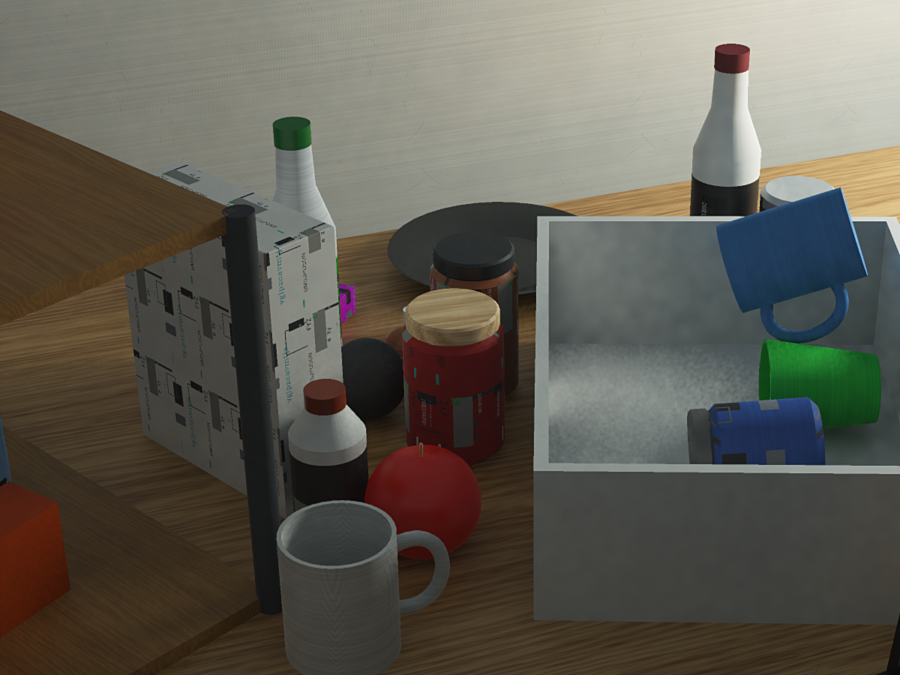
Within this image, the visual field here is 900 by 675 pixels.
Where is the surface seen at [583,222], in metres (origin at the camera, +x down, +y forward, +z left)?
(-0.097, 1.486, -0.112)

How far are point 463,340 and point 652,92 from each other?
72.4 cm

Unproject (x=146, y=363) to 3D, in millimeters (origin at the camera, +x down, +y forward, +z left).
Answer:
(20, 1382, 237)

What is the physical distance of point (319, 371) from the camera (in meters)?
1.288

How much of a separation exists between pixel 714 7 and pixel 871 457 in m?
0.726

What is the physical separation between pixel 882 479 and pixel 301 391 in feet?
1.362

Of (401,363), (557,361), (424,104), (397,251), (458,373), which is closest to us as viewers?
(458,373)

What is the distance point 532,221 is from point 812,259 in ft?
1.435

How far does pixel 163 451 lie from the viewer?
1.405m

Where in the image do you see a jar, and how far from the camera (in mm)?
(454, 373), 1328 mm

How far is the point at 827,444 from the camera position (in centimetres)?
138.6

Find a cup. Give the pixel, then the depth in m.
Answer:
[823, 380], 1.355 m

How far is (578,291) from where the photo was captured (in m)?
1.517

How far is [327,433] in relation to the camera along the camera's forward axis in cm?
124.8

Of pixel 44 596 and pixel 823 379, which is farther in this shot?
pixel 823 379

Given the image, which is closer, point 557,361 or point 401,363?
point 401,363

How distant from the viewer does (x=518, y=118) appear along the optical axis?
1913 mm

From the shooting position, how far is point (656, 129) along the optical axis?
1978 millimetres

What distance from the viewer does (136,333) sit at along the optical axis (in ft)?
4.516
